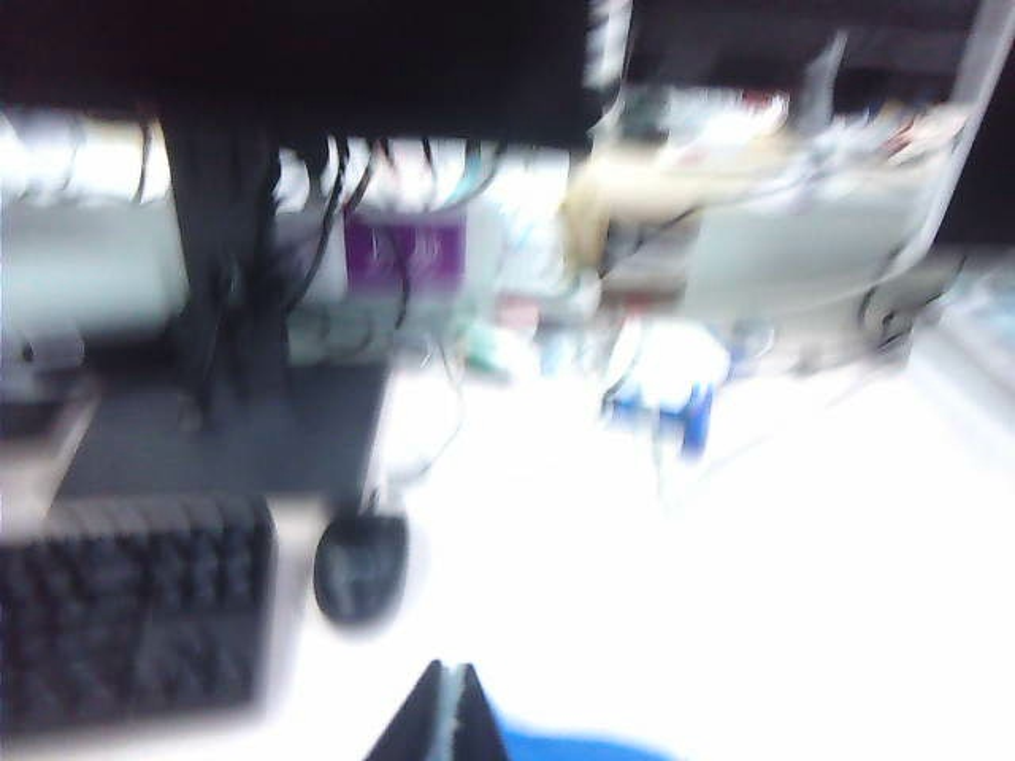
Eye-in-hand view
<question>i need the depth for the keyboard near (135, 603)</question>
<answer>About 0.421m</answer>
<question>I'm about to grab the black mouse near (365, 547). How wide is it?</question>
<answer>About 0.057m</answer>
